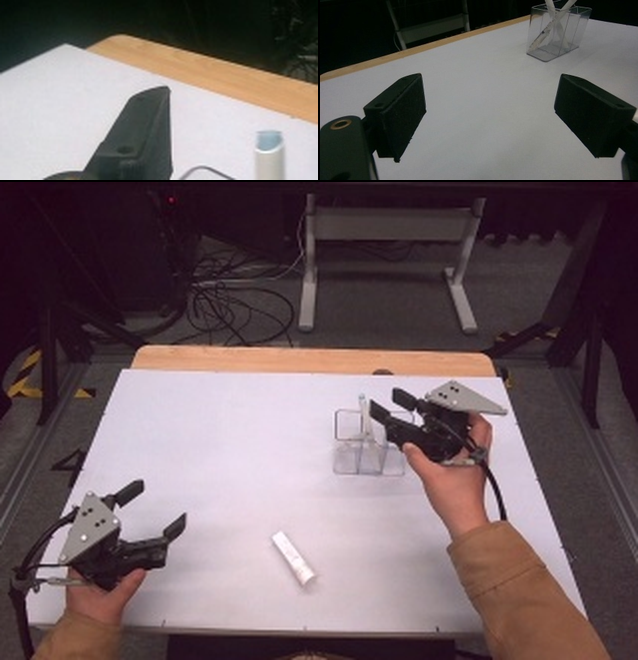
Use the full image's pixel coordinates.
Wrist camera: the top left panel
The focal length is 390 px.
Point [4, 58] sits 0.966 m from the camera.
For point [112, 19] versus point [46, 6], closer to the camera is point [46, 6].
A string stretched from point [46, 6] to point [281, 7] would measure 1.177 m.
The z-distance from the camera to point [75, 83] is 0.533 m.
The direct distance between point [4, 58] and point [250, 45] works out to 1.085 m.
